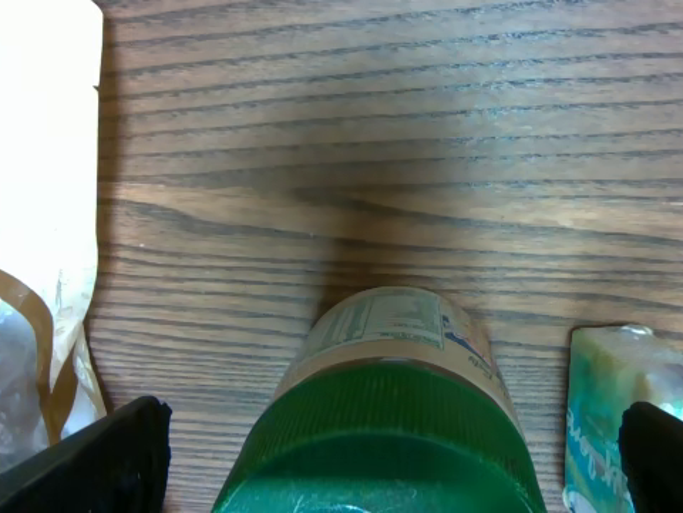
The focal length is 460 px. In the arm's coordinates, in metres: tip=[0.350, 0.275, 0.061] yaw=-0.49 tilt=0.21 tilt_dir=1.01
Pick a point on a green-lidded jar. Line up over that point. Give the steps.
Green-lidded jar: at (387, 433)
Going straight down, the gripper lands at: (406, 424)
Gap right in the picture ≈ -0.003 m
Gap up in the picture ≈ 0.008 m
Picture right, in the arm's axes = (cos(yaw), sin(yaw)) = (cos(-0.49), sin(-0.49)) = (0.882, -0.471)
Picture up, in the arm's axes = (-sin(yaw), cos(yaw)) = (0.471, 0.882)
Move = gap right · picture right + gap up · picture up = -0.003 · (0.882, -0.471) + 0.008 · (0.471, 0.882) = (0.001, 0.008) m
Goal = tip + move = (0.350, 0.275) + (0.001, 0.008) = (0.351, 0.283) m
Distance to move = √(0.001² + 0.008²) = 0.008 m
Lined up before the move (within 0.02 m)? 0.008 < 0.02, so yes
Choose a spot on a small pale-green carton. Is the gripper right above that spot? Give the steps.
Small pale-green carton: at (628, 369)
Going straight down, the gripper lands at: (406, 424)
Gap right in the picture ≈ 0.062 m
Gap up in the picture ≈ -0.004 m
Picture right, in the arm's axes = (cos(yaw), sin(yaw)) = (cos(-0.49), sin(-0.49)) = (0.882, -0.471)
Picture up, in the arm's axes = (-sin(yaw), cos(yaw)) = (0.471, 0.882)
Move = gap right · picture right + gap up · picture up = 0.062 · (0.882, -0.471) + (-0.004) · (0.471, 0.882) = (0.053, -0.033) m
Goal = tip + move = (0.350, 0.275) + (0.053, -0.033) = (0.403, 0.242) m
Distance to move = √(0.053² + (-0.033)²) = 0.062 m
Lined up (within 0.02 m)? 0.062 ≥ 0.02, so no
